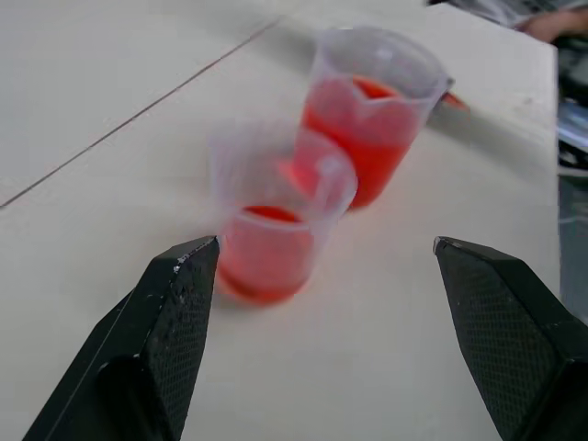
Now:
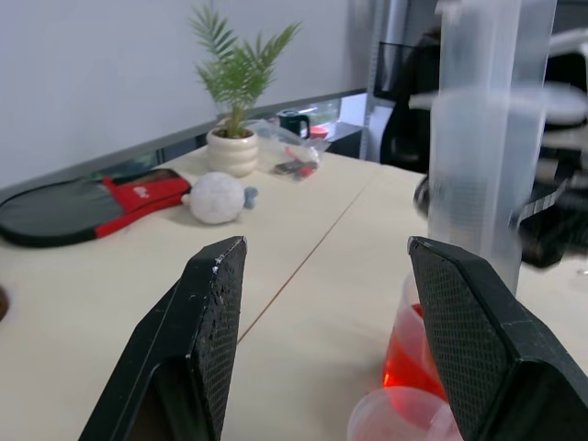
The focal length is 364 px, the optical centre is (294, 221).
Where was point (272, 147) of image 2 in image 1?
out of view
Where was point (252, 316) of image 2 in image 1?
[173, 82]
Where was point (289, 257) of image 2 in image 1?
[230, 38]
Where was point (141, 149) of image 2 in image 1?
out of view
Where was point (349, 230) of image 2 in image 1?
[307, 25]
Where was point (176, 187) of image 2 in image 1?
out of view
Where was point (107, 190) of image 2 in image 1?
out of view
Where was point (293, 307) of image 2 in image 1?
[222, 82]
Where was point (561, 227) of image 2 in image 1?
moved
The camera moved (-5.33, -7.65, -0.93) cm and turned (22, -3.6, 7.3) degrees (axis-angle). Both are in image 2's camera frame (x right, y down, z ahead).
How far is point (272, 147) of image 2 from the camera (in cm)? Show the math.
Match in image 1: out of view, so can't triangulate
Depth ≈ 71.7 cm
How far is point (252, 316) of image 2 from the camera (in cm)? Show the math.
Match in image 1: (173, 82)
Lens distortion: small
Corrected for the turn = (173, 82) rotated by (-22, 3.6, -7.3) degrees = (198, 242)
Shift in y = 242 − 316 = -74 px
Pixels from centre = 242 − 221 = 21 px
Depth = (focal length × move down − pixels from centre × move ahead) ÷ shift = (364 × (-7.65) − 21 × (-0.93)) ÷ (-74) = (-2784.6 − (-19.53)) ÷ (-74) = -2765.07 ÷ (-74) = 37.4 cm
